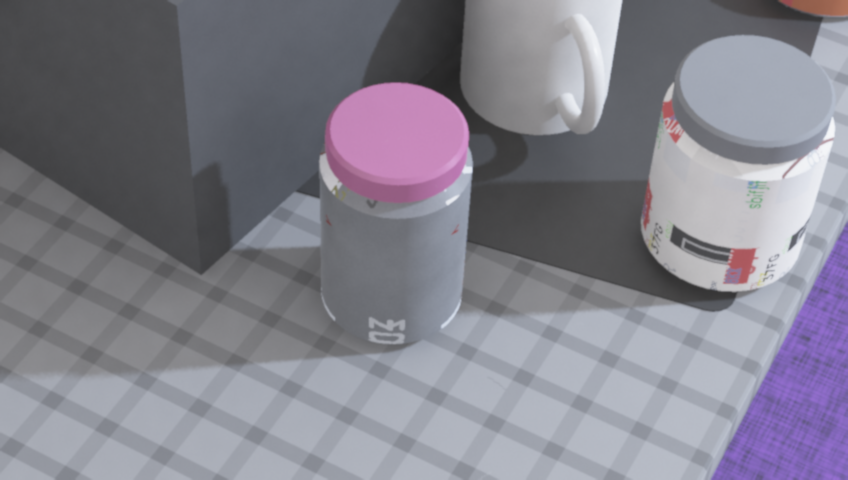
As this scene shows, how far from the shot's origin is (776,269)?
842 millimetres

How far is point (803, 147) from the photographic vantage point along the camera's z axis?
0.782 m

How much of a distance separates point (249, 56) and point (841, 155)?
324 mm

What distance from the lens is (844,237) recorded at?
81.37 inches

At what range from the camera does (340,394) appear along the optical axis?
80.5cm

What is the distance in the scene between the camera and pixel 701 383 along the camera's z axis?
81.6cm

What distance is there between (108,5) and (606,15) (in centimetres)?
25.4

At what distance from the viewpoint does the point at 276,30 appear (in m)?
0.793

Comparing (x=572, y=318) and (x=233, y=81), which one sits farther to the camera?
(x=572, y=318)

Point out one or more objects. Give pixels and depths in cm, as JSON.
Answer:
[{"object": "mug", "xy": [538, 62], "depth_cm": 87.9}]

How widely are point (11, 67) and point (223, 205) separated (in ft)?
0.395

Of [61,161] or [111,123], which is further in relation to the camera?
[61,161]

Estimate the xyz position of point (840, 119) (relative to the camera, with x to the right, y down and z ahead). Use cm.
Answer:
(22.0, -6.4, 93.4)

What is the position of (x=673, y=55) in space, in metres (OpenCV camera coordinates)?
(0.135, -0.100, 0.961)

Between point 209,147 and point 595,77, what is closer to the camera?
point 209,147

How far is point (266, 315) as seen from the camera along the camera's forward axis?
0.833m

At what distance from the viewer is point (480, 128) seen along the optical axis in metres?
0.919

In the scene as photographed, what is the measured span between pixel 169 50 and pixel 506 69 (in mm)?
208
